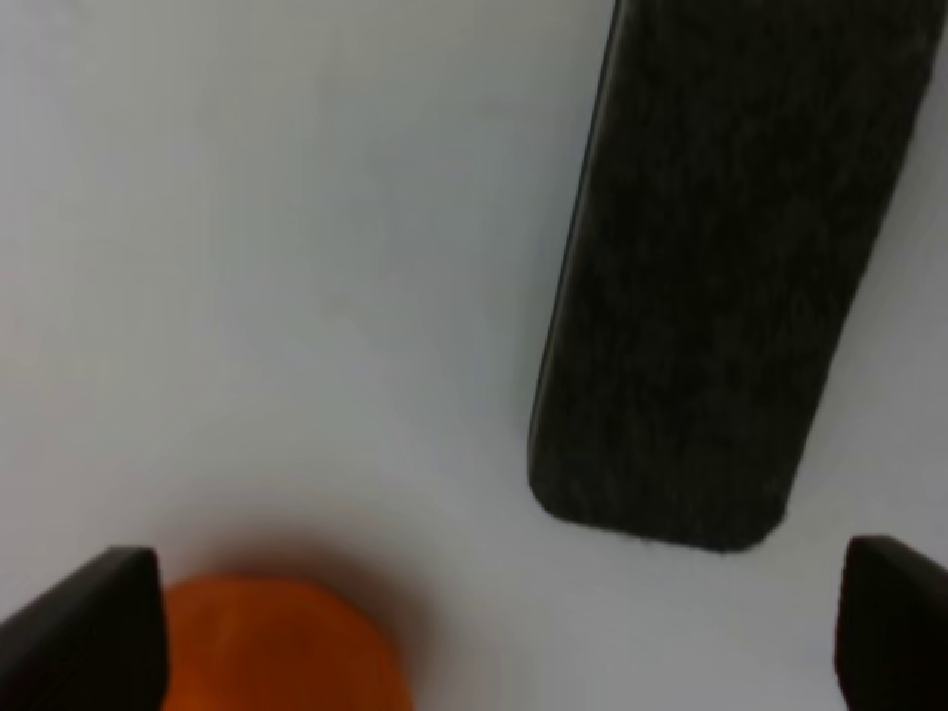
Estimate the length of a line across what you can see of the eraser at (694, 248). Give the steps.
Real span ≈ 5.4 cm
Edge pixels: (571, 223), (860, 282)
Span in pixels = √((860 − 571)² + (282 − 223)²) = 295 px
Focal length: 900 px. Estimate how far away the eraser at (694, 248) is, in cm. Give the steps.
Depth = focal length × real span ÷ span in pixels = 900 × 5.4 ÷ 295 = 16.5 cm
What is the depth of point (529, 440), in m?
0.20
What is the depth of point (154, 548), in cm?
21.9
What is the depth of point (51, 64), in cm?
17.1
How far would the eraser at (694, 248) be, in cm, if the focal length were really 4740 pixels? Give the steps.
Depth = focal length × real span ÷ span in pixels = 4740 × 5.4 ÷ 295 = 86.8 cm
